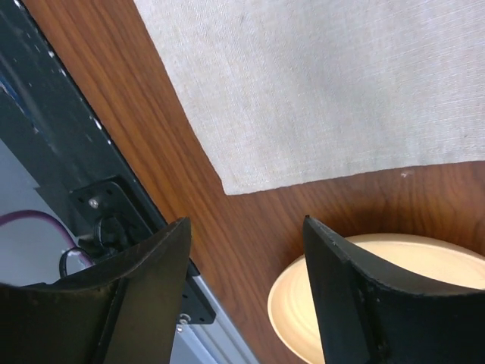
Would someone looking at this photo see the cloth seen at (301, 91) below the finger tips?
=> no
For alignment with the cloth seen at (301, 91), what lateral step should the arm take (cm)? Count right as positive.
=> 3.4
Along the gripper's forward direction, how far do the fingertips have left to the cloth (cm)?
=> 7.8
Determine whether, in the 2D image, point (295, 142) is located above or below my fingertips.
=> above
